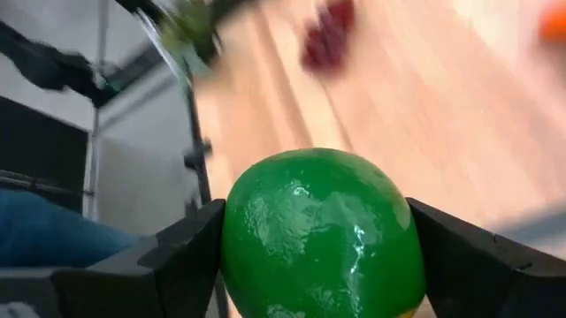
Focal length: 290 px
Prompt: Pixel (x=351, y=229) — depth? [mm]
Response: 75 millimeters

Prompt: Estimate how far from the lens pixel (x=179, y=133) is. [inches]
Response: 74.2 inches

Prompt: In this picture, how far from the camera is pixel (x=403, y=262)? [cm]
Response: 7.8 centimeters

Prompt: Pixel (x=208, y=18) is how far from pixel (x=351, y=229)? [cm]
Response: 51.7 centimeters

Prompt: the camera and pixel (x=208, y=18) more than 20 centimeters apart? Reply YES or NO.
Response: YES

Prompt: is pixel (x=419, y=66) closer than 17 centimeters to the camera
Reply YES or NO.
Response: NO

